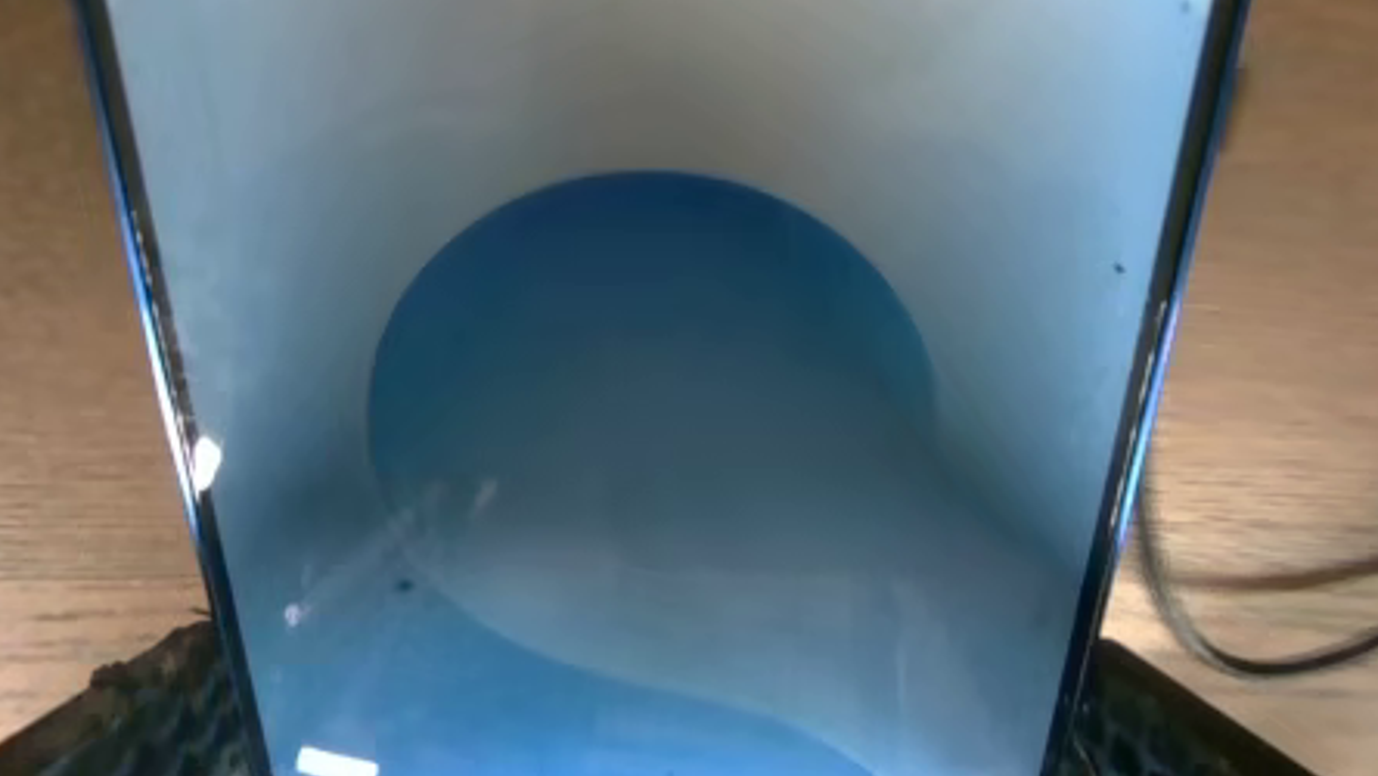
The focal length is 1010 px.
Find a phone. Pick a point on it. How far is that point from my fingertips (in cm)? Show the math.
Where the fingertips would meet: at (665, 687), depth ≈ 9.5 cm
Phone: at (662, 85), depth ≈ 6.9 cm
Ahead = object depth − fingertip depth = 6.9 − 9.5 = -2.6 cm
Right of the fingertips ≈ 0.0 cm
Down from the fingertips ≈ -5.1 cm
Distance = √(ahead² + right² + down²) = √((-2.6)² + 0.0² + (-5.1)²) = 5.7 cm
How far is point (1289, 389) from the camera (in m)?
0.237
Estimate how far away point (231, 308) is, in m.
0.076
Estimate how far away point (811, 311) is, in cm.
7.5
